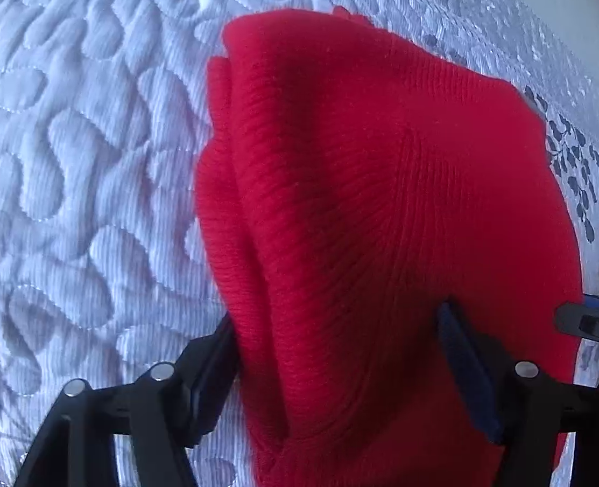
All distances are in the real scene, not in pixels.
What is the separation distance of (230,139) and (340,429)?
109mm

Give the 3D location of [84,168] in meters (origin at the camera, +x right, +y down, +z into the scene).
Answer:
(-0.078, -0.024, 0.098)

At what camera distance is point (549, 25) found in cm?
29.3

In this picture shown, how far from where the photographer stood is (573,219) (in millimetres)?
239

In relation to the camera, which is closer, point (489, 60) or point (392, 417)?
point (392, 417)

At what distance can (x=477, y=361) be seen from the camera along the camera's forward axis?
0.080 m

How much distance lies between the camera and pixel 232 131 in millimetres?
109

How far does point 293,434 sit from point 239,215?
0.080 meters

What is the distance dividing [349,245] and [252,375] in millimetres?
57

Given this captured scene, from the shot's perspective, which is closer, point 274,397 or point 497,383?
point 497,383

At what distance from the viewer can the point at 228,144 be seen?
4.39 inches

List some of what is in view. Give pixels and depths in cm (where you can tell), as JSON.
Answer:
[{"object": "red knit garment", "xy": [378, 229], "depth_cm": 11.8}, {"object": "white-grey quilted bedspread", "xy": [49, 148]}]

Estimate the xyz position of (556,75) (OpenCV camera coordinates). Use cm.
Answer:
(31.0, -20.4, 27.4)

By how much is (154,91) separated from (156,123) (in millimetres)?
14

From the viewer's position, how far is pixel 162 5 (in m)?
0.111

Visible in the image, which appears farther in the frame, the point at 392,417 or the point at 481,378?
the point at 392,417

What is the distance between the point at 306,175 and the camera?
108 mm

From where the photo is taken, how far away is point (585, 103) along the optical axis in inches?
11.76
